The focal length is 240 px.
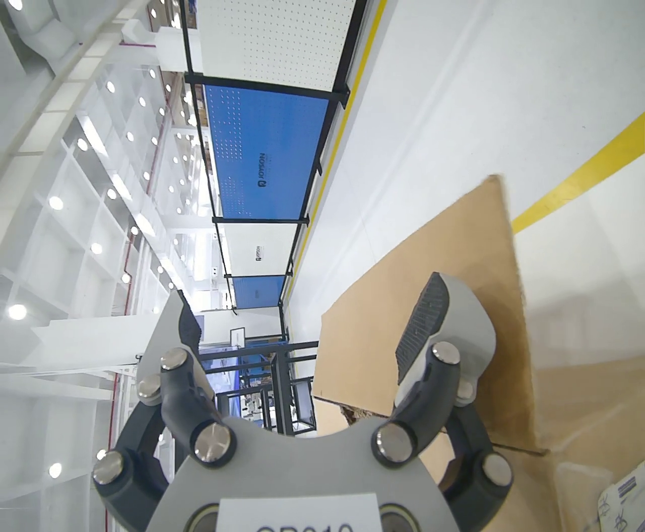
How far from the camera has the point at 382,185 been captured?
1.485m

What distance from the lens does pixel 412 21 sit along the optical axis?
3.635 ft

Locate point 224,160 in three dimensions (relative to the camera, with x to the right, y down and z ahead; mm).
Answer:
(-811, -967, 2165)

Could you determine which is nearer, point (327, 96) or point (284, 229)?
point (327, 96)

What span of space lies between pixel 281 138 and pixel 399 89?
111.3 cm

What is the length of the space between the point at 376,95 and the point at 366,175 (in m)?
0.495

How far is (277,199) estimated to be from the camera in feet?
8.716

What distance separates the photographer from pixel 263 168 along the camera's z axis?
2.298 metres

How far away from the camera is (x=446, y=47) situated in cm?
94.2

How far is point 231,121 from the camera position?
74.00 inches

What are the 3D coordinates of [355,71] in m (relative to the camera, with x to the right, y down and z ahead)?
(0.298, -1.448, 1.707)

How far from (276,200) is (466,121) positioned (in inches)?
80.86

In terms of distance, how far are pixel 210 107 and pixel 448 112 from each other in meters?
1.665

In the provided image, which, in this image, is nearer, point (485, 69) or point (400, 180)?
point (485, 69)

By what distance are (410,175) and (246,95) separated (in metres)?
1.381

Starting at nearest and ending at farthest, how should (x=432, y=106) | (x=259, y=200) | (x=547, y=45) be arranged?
(x=547, y=45) < (x=432, y=106) < (x=259, y=200)

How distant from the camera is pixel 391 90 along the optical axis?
52.81 inches

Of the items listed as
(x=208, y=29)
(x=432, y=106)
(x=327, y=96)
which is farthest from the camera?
(x=327, y=96)

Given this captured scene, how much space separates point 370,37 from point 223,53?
96.8 centimetres

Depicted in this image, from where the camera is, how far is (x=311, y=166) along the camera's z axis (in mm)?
2384

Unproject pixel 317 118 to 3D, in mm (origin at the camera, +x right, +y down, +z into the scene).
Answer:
(24, -1244, 1973)

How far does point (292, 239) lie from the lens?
3214 millimetres

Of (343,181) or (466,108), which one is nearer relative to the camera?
(466,108)
